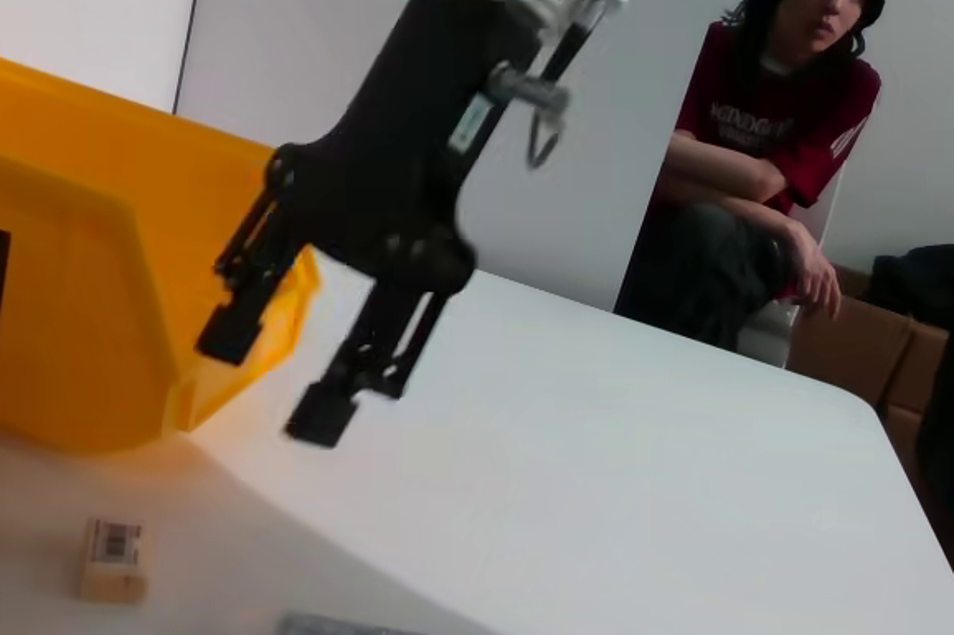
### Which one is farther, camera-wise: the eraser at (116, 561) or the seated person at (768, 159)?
The seated person

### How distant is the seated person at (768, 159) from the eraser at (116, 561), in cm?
160.0 cm

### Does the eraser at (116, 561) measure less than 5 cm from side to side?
Yes

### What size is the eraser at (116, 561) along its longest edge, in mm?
30 mm

